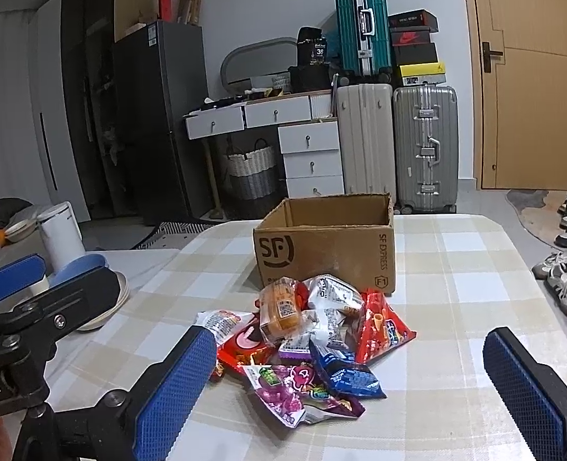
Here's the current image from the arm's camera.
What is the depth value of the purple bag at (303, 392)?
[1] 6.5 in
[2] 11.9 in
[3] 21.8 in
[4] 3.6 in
2
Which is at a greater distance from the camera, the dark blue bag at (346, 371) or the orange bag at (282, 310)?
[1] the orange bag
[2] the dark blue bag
1
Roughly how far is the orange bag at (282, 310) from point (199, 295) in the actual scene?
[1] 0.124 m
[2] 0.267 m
2
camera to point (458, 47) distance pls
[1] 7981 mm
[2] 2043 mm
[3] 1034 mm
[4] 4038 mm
2
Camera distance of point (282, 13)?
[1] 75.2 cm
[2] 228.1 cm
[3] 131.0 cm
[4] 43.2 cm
2
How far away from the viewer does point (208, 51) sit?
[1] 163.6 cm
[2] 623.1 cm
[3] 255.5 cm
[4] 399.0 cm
3
